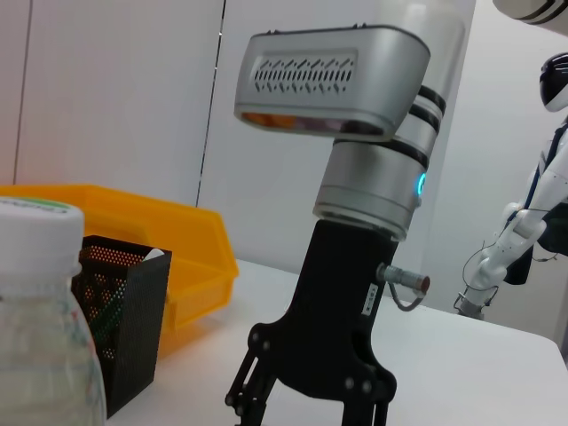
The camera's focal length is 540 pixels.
checking depth order, pixel <469, 381> or pixel <372, 257> nearer the camera? Answer in a sentence.
Pixel <372, 257> is nearer the lens.
What's the distance between pixel <546, 188> and pixel <484, 153>? (Unit: centimeters) Answer in a sentence.
The distance is about 66.7 centimetres.
Okay, how far behind pixel <449, 410> does pixel <546, 188> sit? (Unit: centimeters) Tell me briefly.
133.6 centimetres farther.
For pixel <551, 305> and pixel <77, 53>, whose distance to the camera is larger? Answer in a sentence.
Pixel <551, 305> is further away.
Straight-line distance, pixel <77, 53> to pixel <449, 410>? (Unit: centimeters) Answer in a sentence.
That's roughly 55.4 centimetres.
